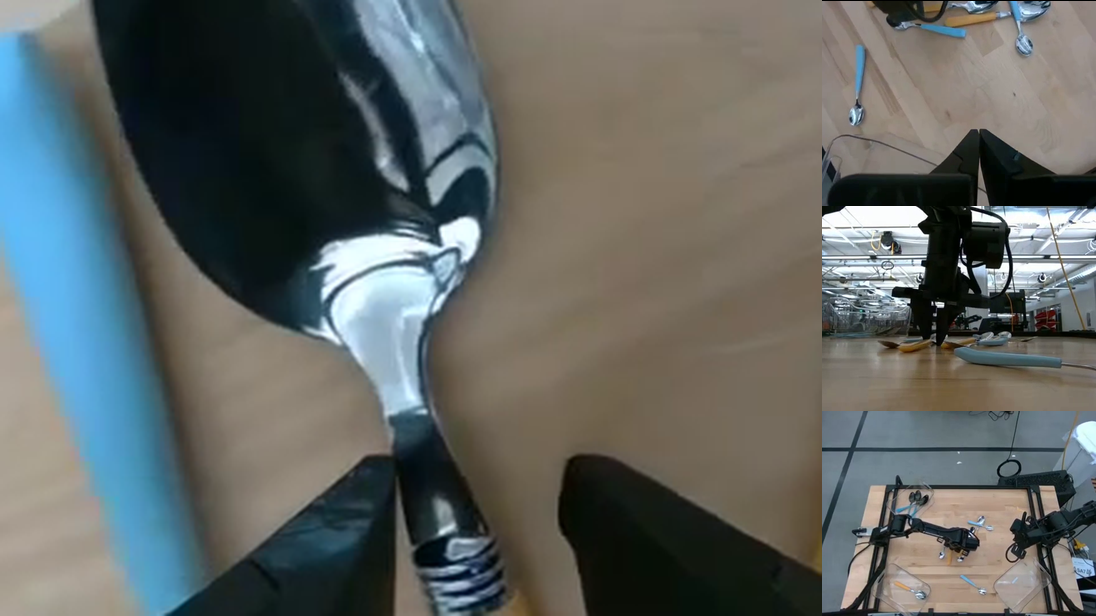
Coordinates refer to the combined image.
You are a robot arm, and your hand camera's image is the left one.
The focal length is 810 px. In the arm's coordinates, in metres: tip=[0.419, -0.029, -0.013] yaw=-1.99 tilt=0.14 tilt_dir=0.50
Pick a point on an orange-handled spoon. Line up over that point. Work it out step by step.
Orange-handled spoon: pixel (299, 122)
Spot straight below the gripper: (479, 494)
Gap right in the picture ≈ -0.019 m
Gap up in the picture ≈ 0.048 m
Picture right, in the arm's axes = (cos(yaw), sin(yaw)) = (cos(-1.99), sin(-1.99)) = (-0.407, -0.913)
Picture up, in the arm's axes = (-sin(yaw), cos(yaw)) = (0.913, -0.407)
Move = gap right × picture right + gap up × picture up = -0.019 × (-0.407, -0.913) + 0.048 × (0.913, -0.407) = (0.052, -0.002) m
New position = tip + move = (0.419, -0.029) + (0.052, -0.002) = (0.471, -0.031) m
Length of the move = √(0.052² + (-0.002)²) = 0.052 m
Lined up before moving (within 0.02 m)? 0.052 ≥ 0.02, so no
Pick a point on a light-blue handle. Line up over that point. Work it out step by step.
Light-blue handle: pixel (76, 325)
Spot straight below the gripper: (479, 494)
Gap right in the picture ≈ -0.048 m
Gap up in the picture ≈ 0.026 m
Picture right, in the arm's axes = (cos(yaw), sin(yaw)) = (cos(-1.99), sin(-1.99)) = (-0.407, -0.913)
Picture up, in the arm's axes = (-sin(yaw), cos(yaw)) = (0.913, -0.407)
Move = gap right × picture right + gap up × picture up = -0.048 × (-0.407, -0.913) + 0.026 × (0.913, -0.407) = (0.043, 0.033) m
New position = tip + move = (0.419, -0.029) + (0.043, 0.033) = (0.462, 0.004) m
Length of the move = √(0.043² + 0.033²) = 0.054 m
Lined up before moving (within 0.02 m)? 0.054 ≥ 0.02, so no
